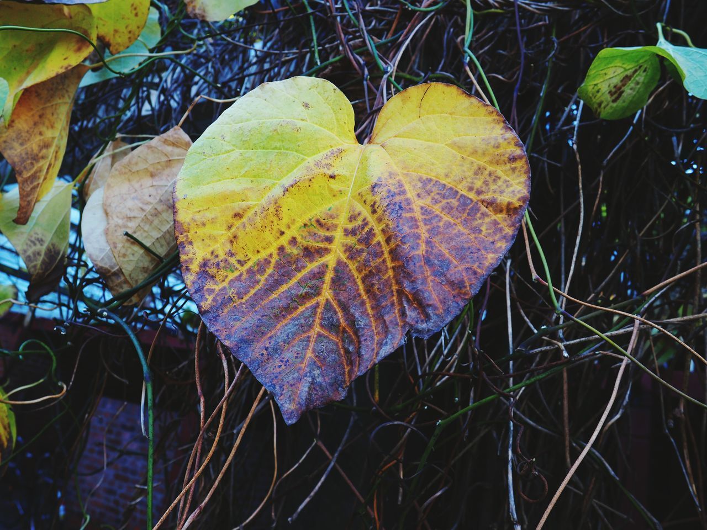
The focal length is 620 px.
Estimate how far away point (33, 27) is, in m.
0.257
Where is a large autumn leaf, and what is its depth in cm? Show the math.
Position in the image: (341, 227)
Endpoints: (194, 297), (520, 142)
Size in the image = √((520 - 194)² + (297 - 142)²) = 361 px
True size ≈ 10.6 cm
Distance from the camera = focal length · true size / size in the image = 620 · 10.6 / 361 = 18.2 cm
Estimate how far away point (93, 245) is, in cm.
24.3
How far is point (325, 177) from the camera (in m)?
0.190
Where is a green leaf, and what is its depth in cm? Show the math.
Position in the image: (127, 53)
Endpoints: (80, 85), (159, 25)
Size in the image = √((159 - 80)² + (85 - 25)²) = 99 px
True size ≈ 5.0 cm
Distance from the camera = focal length · true size / size in the image = 620 · 5.0 / 99 = 31.3 cm
